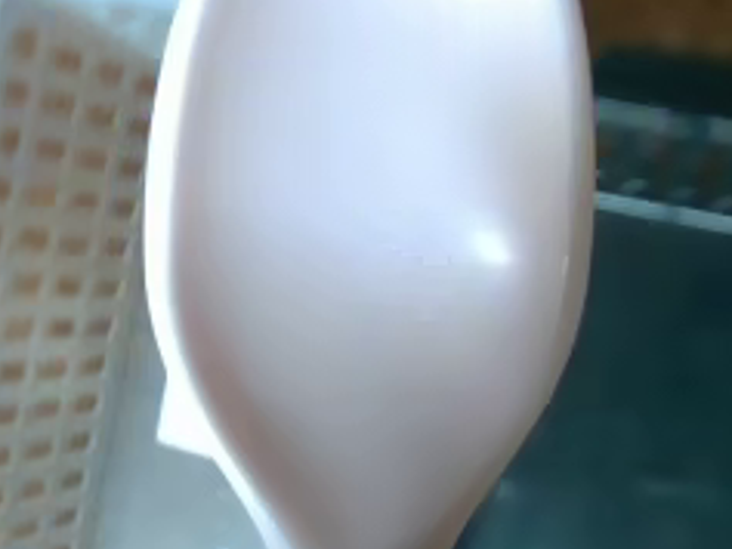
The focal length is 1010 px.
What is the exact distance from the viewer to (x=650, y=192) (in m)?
0.28

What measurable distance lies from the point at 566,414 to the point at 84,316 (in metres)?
0.15

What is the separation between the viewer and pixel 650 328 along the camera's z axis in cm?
28.8

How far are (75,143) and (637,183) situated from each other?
15.9 centimetres

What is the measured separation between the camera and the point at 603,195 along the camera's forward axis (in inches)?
11.52

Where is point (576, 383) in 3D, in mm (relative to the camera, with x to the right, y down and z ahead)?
(61, 32, 294)

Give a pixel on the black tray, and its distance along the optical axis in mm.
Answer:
[724, 522], 280 mm

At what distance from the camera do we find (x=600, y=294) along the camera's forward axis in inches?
11.51

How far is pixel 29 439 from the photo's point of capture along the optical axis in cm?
30.3

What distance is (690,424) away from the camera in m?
0.28

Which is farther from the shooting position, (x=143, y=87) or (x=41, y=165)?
(x=143, y=87)

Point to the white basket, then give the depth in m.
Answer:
(29, 430), 0.302 m

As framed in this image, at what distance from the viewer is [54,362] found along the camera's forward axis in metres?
0.31

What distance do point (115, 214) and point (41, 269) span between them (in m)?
0.04

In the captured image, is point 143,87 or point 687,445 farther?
point 143,87

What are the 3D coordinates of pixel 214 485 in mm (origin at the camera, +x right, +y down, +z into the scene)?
(-51, 71, 333)

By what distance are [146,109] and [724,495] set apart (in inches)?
8.19

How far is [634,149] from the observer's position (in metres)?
0.24
